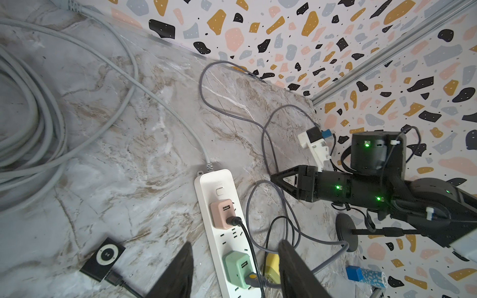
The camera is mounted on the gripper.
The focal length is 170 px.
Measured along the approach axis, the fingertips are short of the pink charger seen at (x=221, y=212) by 5 inches.
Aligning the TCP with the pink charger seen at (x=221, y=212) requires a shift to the left.
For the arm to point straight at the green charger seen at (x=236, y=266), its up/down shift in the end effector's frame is 7 inches down.
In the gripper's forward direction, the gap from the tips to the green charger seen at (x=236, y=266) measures 4 inches.
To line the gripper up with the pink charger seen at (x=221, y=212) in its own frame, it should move 1 inch left and 4 inches down.
